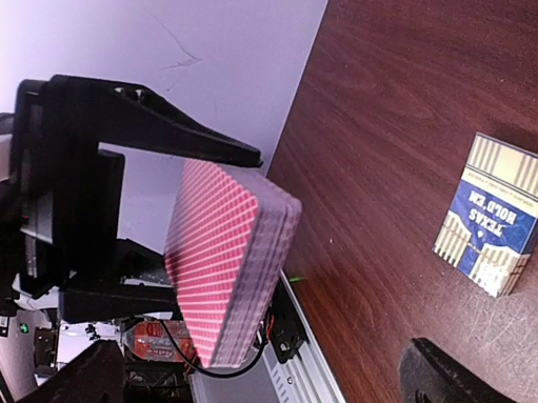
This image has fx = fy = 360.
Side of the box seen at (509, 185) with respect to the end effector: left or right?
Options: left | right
right

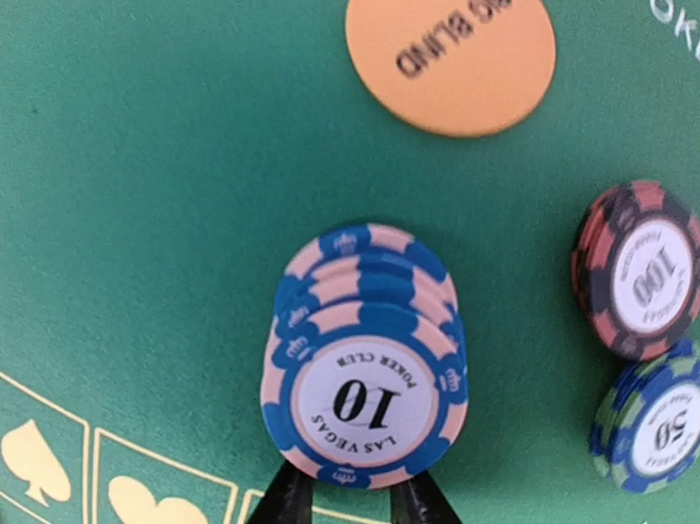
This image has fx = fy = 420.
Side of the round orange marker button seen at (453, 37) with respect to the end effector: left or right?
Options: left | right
right

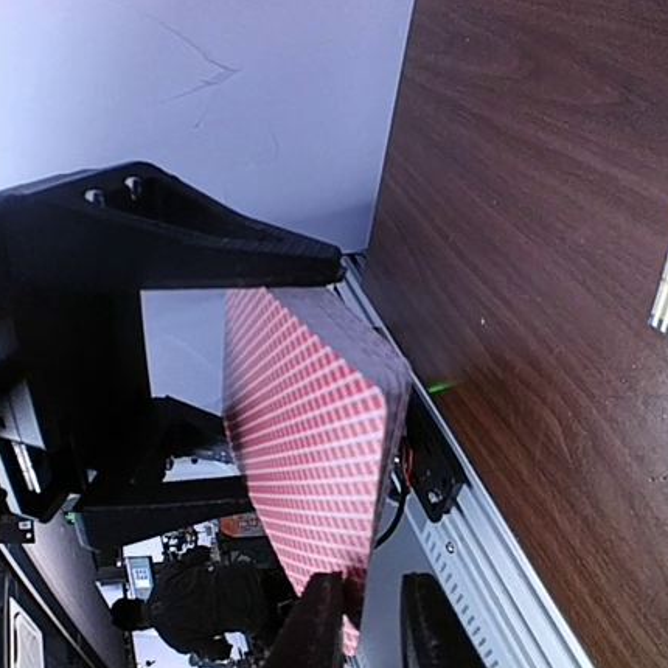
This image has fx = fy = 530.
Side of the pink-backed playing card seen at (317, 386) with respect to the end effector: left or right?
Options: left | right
left

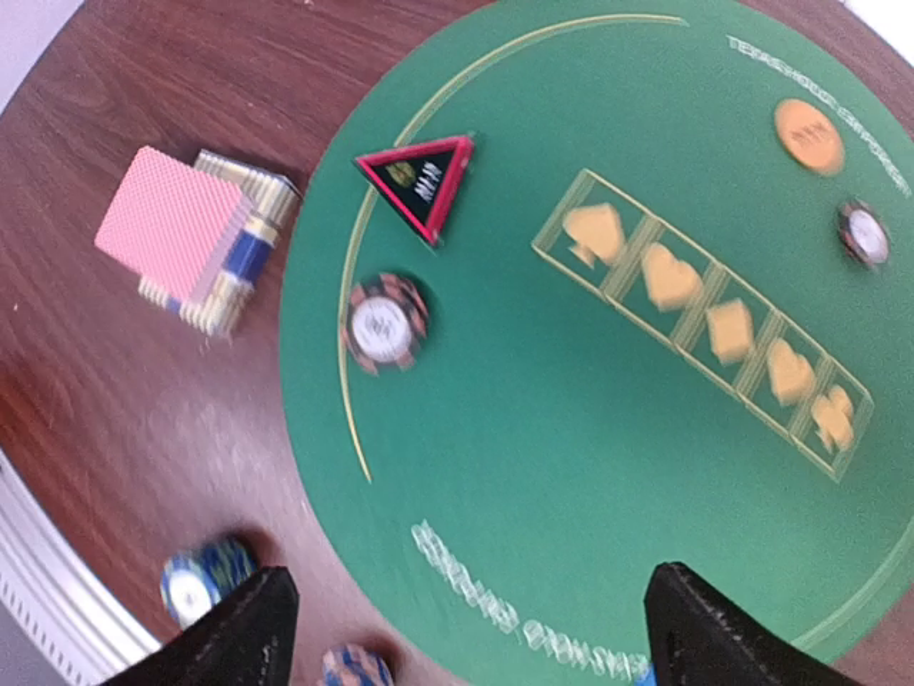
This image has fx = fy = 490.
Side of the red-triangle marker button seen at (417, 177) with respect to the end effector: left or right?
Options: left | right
left

